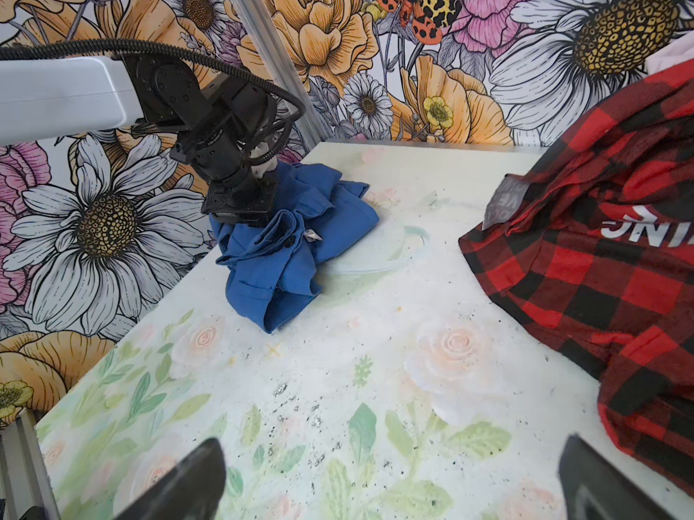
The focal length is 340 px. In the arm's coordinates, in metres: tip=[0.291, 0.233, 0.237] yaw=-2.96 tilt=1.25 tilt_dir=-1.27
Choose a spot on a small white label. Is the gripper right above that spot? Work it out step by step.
Small white label: at (313, 236)
Spot straight below the gripper: below the picture
Error right in the picture ≈ -0.185 m
Error up in the picture ≈ 0.349 m
Picture right, in the arm's axes = (cos(yaw), sin(yaw)) = (cos(-2.96), sin(-2.96)) = (-0.984, -0.181)
Picture up, in the arm's axes = (-sin(yaw), cos(yaw)) = (0.181, -0.984)
Move = error right * picture right + error up * picture up = -0.185 * (-0.984, -0.181) + 0.349 * (0.181, -0.984) = (0.245, -0.310) m
Goal = tip + move = (0.291, 0.233) + (0.245, -0.310) = (0.536, -0.077) m
Distance to move = sqrt(0.245^2 + (-0.310)^2) = 0.395 m
Lined up (within 0.02 m)? 0.395 >= 0.02, so no
